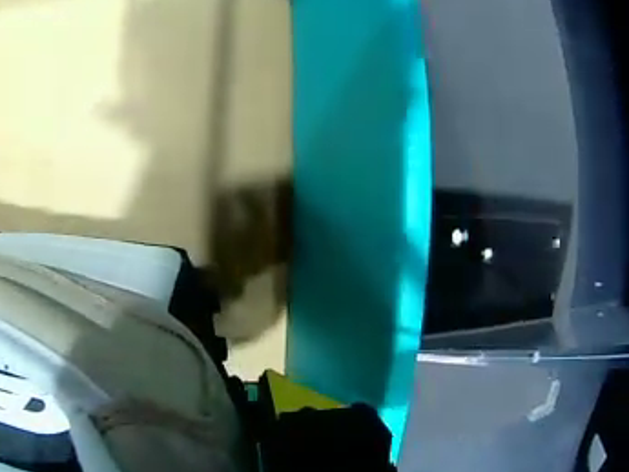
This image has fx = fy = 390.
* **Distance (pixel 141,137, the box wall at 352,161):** 0.14 meters
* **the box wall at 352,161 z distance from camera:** 0.14 meters
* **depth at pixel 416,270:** 0.10 meters
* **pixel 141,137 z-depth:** 0.20 meters
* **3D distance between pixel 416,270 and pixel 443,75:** 0.22 meters
